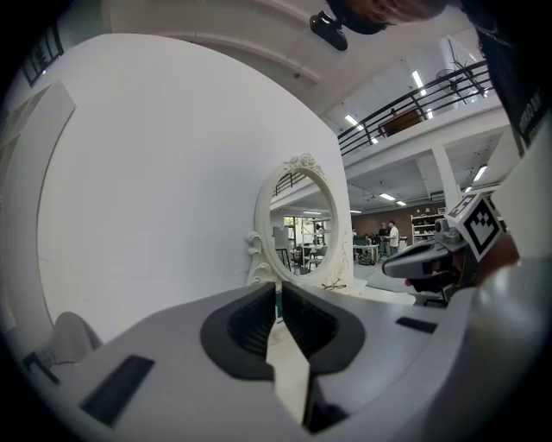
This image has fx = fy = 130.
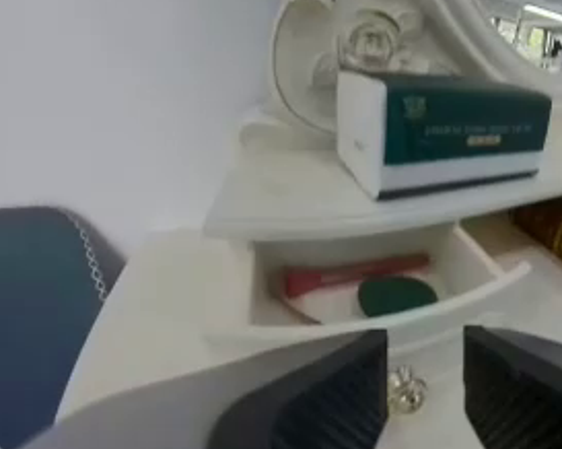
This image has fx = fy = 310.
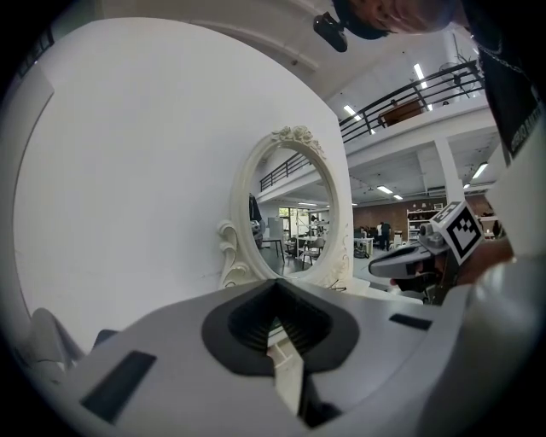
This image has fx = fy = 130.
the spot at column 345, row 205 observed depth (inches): 26.4
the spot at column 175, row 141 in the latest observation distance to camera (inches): 12.4
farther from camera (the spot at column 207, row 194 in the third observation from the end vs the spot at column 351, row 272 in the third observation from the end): spot at column 351, row 272 in the third observation from the end
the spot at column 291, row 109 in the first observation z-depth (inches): 29.6
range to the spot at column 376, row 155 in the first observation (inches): 89.3
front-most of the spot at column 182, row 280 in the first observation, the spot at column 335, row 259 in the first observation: spot at column 182, row 280 in the first observation
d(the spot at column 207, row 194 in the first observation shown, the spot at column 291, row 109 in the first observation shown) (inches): 32.7
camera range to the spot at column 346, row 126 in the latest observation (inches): 108.7
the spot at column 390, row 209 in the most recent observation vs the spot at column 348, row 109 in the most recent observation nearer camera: spot at column 348, row 109 in the most recent observation
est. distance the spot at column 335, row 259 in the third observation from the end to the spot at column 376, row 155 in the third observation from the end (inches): 114.4
